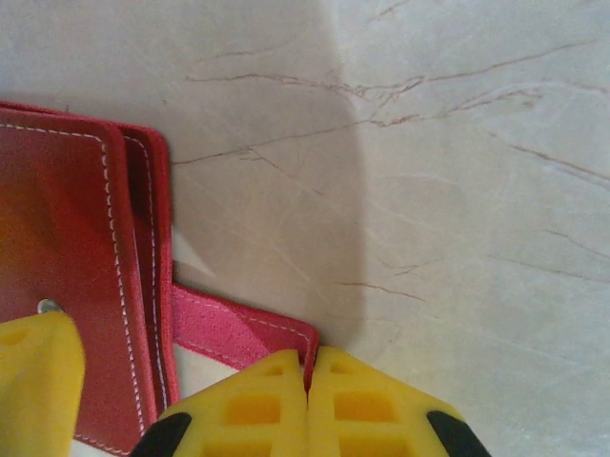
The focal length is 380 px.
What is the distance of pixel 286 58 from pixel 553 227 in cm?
5.6

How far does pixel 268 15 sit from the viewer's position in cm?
6.9

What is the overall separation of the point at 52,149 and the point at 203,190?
0.033 m

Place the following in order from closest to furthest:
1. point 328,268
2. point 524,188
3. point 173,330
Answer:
point 524,188 < point 328,268 < point 173,330

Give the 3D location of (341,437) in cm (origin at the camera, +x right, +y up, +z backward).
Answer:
(0.6, -3.2, -5.7)

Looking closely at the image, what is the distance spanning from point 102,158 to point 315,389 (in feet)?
0.209

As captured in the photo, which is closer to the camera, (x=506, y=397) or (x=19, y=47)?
(x=506, y=397)

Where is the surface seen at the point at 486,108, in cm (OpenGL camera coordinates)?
(3.0, 2.0, -6.1)

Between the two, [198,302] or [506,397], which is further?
[198,302]

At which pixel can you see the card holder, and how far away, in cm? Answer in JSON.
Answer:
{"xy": [67, 219], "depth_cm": 8.6}

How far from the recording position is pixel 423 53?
0.062 meters

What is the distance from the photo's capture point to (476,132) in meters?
0.063

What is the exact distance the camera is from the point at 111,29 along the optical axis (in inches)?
3.31

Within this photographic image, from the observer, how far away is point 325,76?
69 millimetres

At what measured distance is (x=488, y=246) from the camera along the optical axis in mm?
68

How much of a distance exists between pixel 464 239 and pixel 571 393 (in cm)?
3.7

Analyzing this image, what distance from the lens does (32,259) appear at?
0.095 m

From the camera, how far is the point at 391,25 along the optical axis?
0.062m
